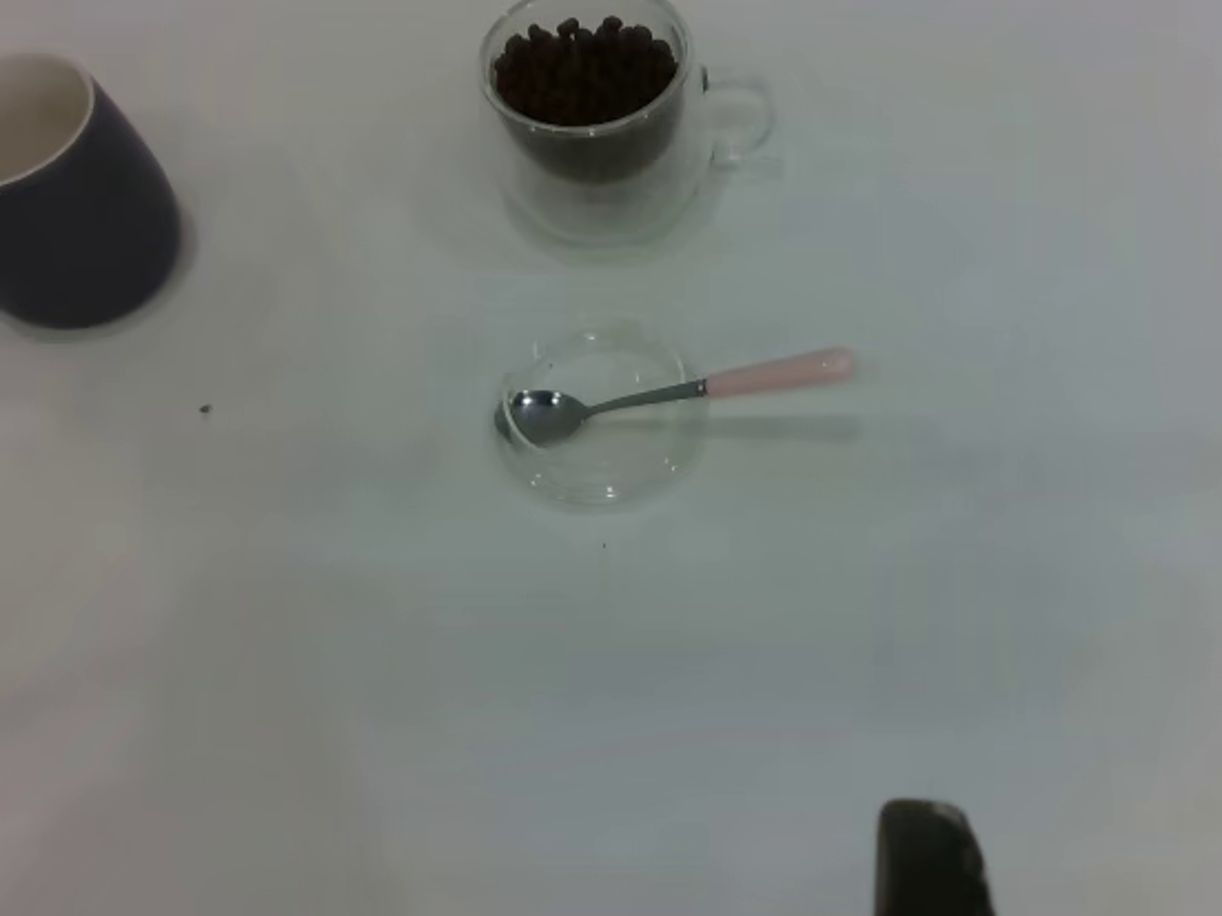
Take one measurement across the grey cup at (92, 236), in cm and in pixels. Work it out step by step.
Actual size ≈ 10.7 cm
Opposite edges: (92, 78), (92, 327)
Size in pixels = 327 − 78 = 249 px
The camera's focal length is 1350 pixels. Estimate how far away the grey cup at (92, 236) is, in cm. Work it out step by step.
Depth = focal length × actual size / size in pixels = 1350 × 10.7 / 249 = 58.0 cm
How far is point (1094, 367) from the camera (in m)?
0.549
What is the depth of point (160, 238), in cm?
59.1
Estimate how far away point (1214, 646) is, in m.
0.488
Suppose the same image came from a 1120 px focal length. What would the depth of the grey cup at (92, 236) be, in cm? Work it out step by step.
Depth = focal length × actual size / size in pixels = 1120 × 10.7 / 249 = 48.1 cm
